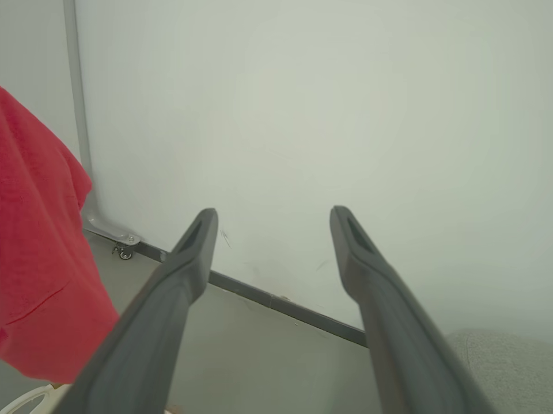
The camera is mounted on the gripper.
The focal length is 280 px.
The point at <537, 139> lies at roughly 511 mm from the camera.
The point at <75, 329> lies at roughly 257 mm from the camera.
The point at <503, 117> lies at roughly 518 mm from the camera.
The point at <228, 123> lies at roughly 707 mm from the camera.
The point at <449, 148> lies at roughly 563 mm from the camera.
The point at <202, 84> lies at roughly 700 mm from the camera.
